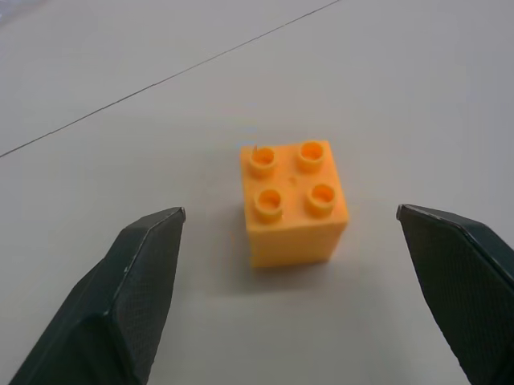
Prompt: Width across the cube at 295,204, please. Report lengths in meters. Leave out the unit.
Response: 0.031

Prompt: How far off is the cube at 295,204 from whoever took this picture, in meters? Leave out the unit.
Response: 0.099

